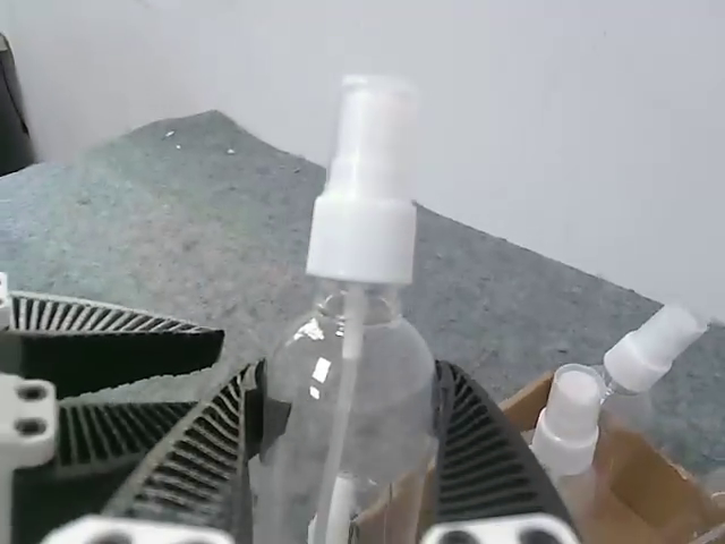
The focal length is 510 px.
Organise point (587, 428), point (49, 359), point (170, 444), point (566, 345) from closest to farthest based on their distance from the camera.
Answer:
point (170, 444) < point (49, 359) < point (587, 428) < point (566, 345)

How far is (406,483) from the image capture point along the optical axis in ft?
0.40

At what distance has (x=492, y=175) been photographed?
0.47m

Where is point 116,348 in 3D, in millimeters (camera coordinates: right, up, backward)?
(-77, -23, -155)

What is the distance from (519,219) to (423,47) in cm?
17.9

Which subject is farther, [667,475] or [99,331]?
[667,475]

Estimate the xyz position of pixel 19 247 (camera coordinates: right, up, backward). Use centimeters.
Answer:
(-32.4, 2.3, -47.0)

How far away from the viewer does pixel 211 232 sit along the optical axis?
493 millimetres

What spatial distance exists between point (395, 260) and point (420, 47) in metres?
0.41

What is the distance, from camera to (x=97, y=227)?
495mm

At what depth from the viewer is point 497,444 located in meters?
0.10

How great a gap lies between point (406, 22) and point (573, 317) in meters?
0.30

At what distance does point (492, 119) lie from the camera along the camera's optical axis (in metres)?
0.45

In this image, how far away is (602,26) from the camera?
1.211 ft

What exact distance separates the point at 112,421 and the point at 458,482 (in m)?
0.09

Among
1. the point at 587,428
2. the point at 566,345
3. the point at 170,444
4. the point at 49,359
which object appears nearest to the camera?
the point at 170,444

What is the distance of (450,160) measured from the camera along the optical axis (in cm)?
49.2

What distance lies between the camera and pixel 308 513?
0.393 ft

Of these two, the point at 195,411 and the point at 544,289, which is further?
the point at 544,289

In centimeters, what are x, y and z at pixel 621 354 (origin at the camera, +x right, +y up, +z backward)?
(13.4, -4.4, -27.7)

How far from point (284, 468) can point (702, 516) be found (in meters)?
0.27

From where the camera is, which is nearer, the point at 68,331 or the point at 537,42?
the point at 68,331

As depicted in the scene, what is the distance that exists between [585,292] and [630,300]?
3.8cm
